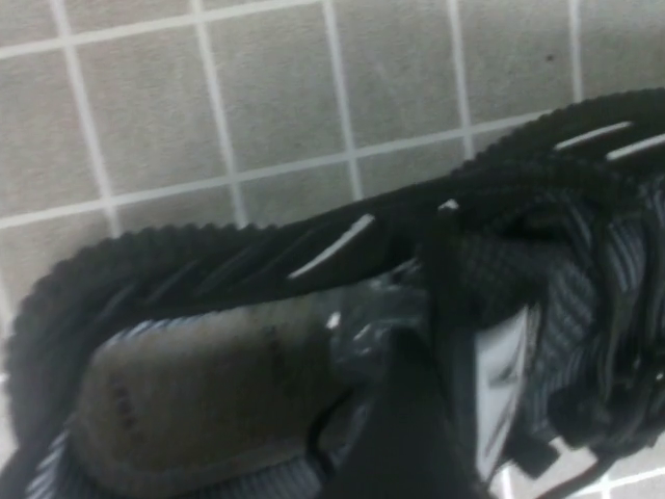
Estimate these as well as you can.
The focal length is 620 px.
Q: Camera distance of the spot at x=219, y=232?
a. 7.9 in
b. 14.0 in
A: a
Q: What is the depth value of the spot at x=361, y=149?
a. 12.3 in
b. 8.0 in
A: b
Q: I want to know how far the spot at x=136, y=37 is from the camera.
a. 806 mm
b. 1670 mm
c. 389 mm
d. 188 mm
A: d
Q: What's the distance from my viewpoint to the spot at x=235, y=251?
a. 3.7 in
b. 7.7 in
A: b
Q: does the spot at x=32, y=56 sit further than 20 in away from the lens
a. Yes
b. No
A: b
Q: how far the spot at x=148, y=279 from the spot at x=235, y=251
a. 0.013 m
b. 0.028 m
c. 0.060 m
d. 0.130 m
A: b
